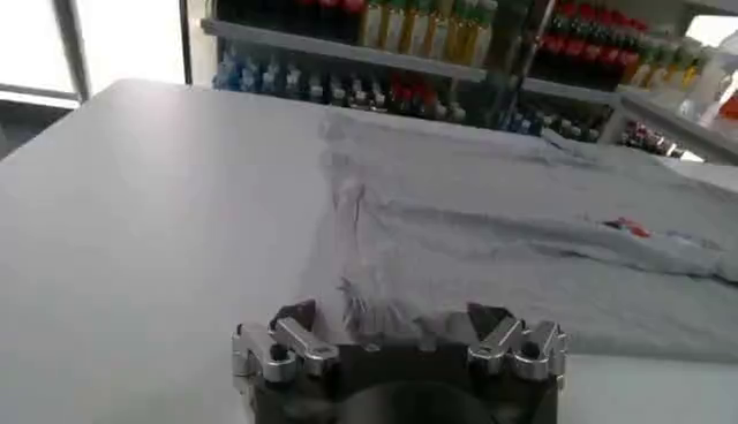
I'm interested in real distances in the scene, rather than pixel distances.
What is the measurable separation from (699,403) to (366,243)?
0.744 feet

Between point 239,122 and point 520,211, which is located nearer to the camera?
point 520,211

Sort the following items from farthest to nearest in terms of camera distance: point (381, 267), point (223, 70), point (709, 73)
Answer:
point (223, 70), point (709, 73), point (381, 267)

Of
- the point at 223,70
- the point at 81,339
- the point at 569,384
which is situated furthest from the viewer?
the point at 223,70

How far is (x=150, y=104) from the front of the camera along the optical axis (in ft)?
1.374

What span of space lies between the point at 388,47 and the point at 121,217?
1091mm

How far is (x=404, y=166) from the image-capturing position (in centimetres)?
41.2

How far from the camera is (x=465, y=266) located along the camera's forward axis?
0.939 feet

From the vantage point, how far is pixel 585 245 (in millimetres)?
336

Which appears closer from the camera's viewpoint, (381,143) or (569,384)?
(569,384)

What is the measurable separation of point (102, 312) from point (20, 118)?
223.0 cm

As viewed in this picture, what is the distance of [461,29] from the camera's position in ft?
3.901

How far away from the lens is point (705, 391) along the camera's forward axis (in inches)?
9.25

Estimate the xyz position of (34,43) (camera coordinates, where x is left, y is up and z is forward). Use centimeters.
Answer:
(142.0, 73.5, 160.1)

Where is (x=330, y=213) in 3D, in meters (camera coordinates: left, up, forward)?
(0.033, 0.003, 0.315)

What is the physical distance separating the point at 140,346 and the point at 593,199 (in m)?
0.459

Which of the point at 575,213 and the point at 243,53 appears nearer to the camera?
the point at 575,213

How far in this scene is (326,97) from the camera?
1264mm

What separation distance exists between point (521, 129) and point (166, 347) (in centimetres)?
142.5

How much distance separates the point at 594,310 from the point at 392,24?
110.2cm

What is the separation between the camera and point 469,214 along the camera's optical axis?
33.6 centimetres

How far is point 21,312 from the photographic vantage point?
0.192 metres

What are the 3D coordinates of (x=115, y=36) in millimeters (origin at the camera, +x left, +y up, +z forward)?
(1075, 765, 1595)
